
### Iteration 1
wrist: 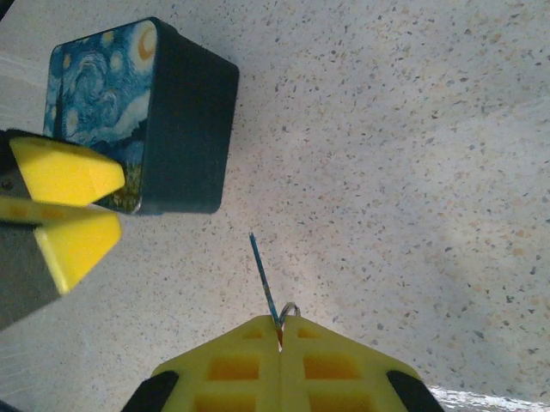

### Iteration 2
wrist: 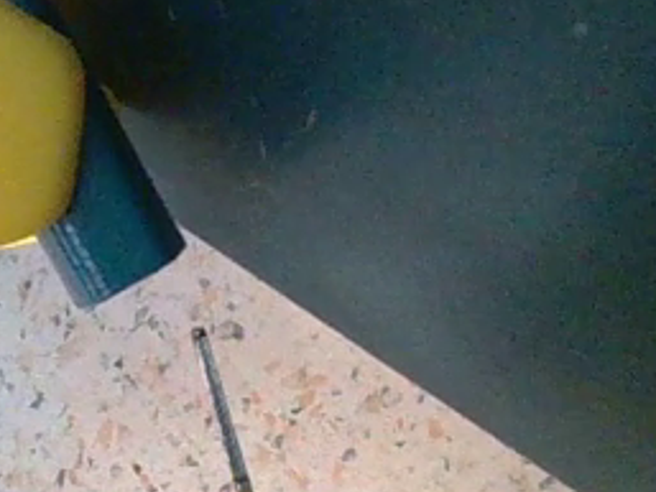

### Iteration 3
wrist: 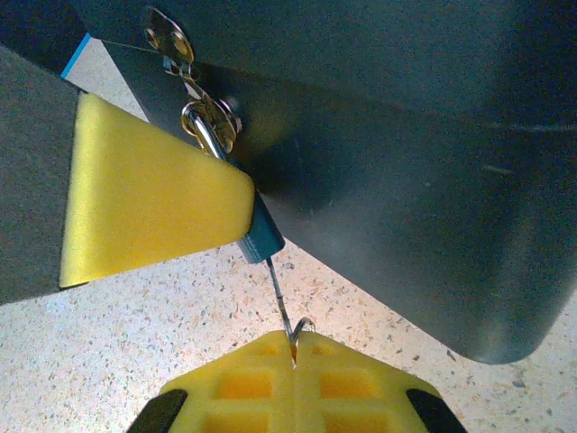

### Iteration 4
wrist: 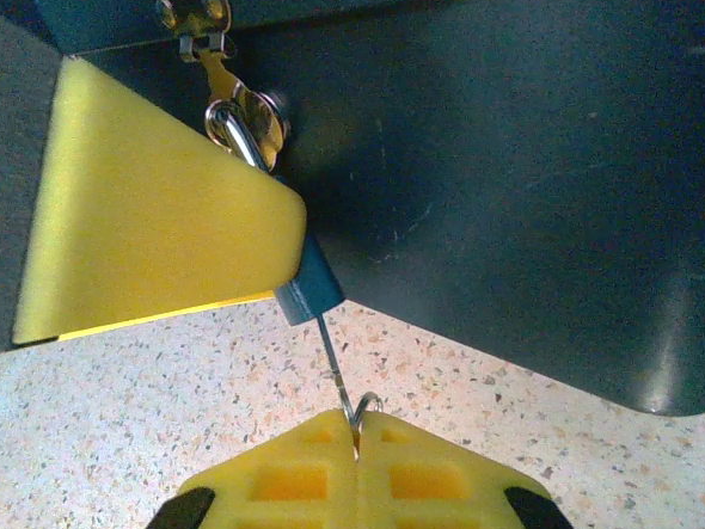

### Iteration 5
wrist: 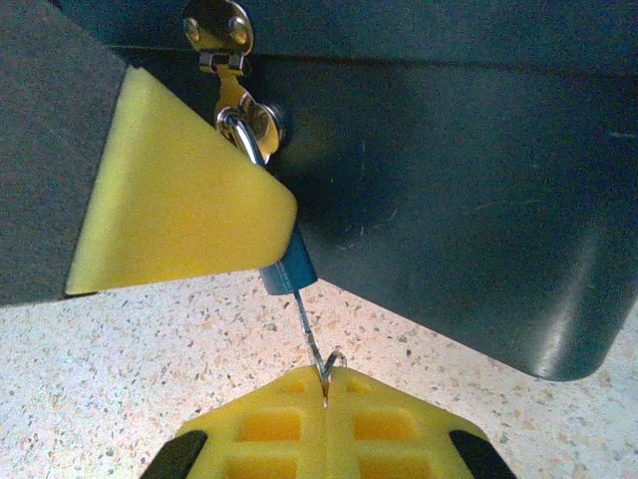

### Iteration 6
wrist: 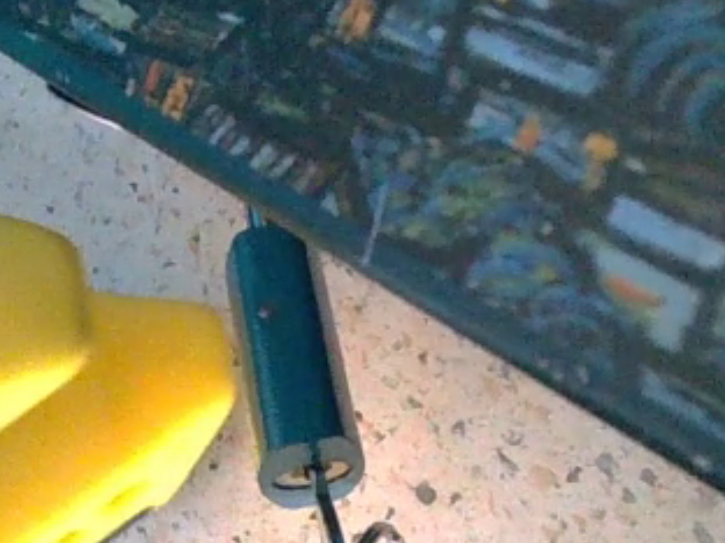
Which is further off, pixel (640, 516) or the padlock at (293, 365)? Between pixel (640, 516) and the padlock at (293, 365), the object deeper in the scene is pixel (640, 516).
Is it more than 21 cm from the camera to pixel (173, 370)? Nope
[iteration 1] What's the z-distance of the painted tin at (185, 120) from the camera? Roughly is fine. The painted tin at (185, 120) has a depth from the camera of 23 cm.
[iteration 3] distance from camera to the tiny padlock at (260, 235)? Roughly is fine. As far as I can tell, the tiny padlock at (260, 235) is 9 cm from the camera.
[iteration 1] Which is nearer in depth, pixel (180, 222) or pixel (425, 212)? Of the two, pixel (180, 222) and pixel (425, 212), the one nearest the camera is pixel (425, 212).
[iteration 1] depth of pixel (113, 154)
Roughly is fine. The depth at pixel (113, 154) is 23 cm.
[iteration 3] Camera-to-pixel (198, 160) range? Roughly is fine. The estimated depth of pixel (198, 160) from the camera is 7 cm.
